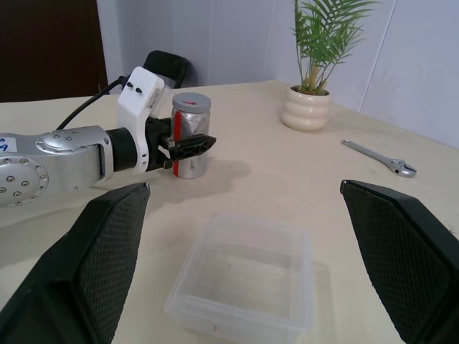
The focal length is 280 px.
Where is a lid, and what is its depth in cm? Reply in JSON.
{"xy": [195, 103], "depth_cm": 33.9}
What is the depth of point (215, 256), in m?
0.27
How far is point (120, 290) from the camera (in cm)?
7.4
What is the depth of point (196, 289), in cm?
22.9
